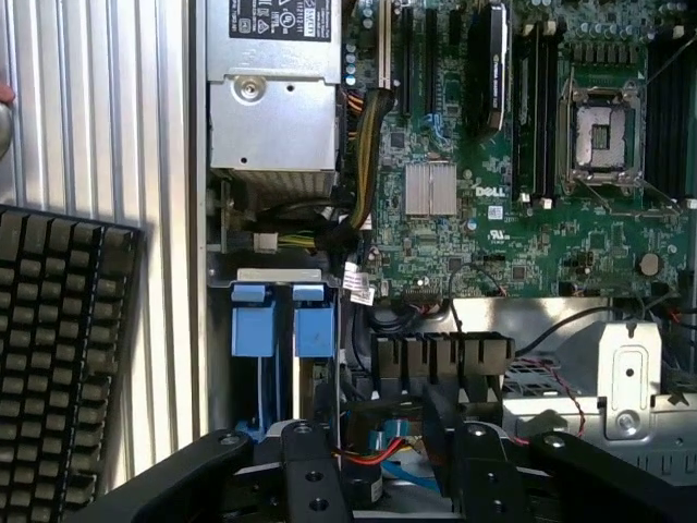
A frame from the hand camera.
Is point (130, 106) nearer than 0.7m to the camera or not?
yes
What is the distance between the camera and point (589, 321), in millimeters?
about 394mm
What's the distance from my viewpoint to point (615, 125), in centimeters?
about 38.0cm
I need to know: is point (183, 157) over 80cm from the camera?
no
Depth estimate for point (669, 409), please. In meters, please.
about 0.311m
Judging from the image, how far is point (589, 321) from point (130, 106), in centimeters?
about 45.8cm
